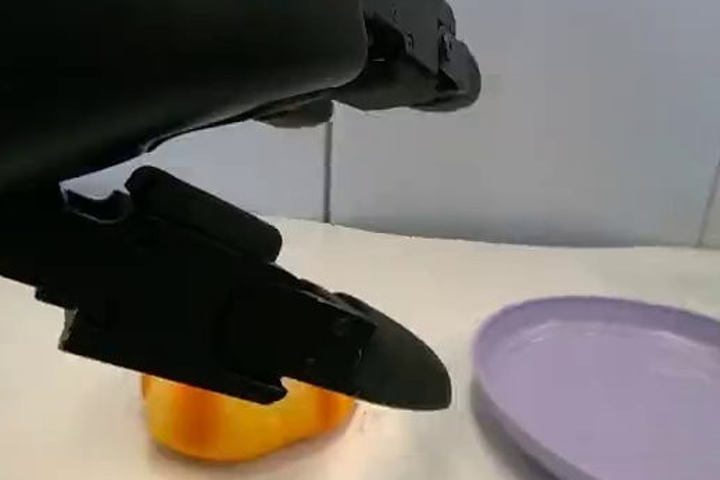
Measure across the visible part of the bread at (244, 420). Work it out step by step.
Real size ≈ 9.3 cm
Edge pixels: (146, 417), (345, 424)
Size in pixels = √((345 − 146)² + (424 − 417)²) = 199 px
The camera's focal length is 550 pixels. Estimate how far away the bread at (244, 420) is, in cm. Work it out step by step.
Distance = focal length × real size ÷ size in pixels = 550 × 9.3 ÷ 199 = 25.7 cm
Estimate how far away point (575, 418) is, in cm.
27.9
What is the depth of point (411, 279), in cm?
46.0
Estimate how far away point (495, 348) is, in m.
0.335
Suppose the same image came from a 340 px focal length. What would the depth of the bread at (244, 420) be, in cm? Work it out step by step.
Distance = focal length × real size ÷ size in pixels = 340 × 9.3 ÷ 199 = 15.9 cm
